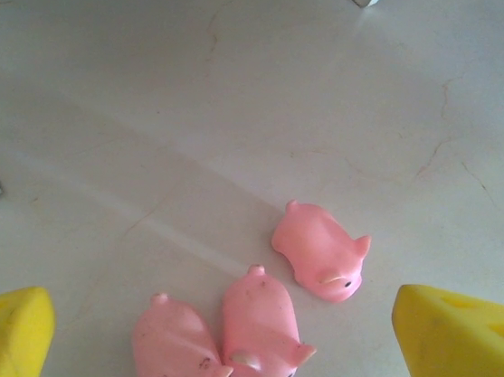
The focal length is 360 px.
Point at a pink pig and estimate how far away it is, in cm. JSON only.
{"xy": [265, 353], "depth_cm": 13.0}
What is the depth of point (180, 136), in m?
0.193
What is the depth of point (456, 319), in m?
0.071
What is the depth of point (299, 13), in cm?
25.4
